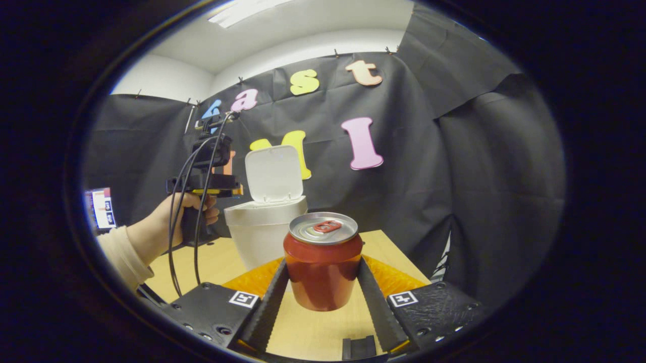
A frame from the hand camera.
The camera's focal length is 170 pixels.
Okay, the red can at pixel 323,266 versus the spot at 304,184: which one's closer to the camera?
red can at pixel 323,266
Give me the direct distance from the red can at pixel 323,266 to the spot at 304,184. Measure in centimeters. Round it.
76
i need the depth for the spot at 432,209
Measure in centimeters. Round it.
70
